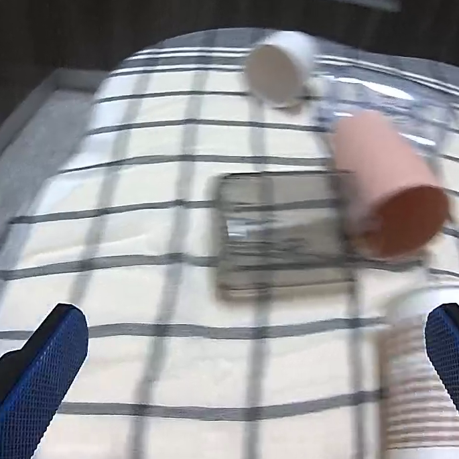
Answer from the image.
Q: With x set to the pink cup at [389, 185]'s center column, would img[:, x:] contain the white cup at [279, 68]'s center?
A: No.
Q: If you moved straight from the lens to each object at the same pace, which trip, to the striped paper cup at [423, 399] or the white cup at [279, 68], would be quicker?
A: The striped paper cup.
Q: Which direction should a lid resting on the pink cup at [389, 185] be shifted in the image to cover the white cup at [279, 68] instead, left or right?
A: Left.
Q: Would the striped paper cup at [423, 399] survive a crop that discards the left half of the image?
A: Yes.
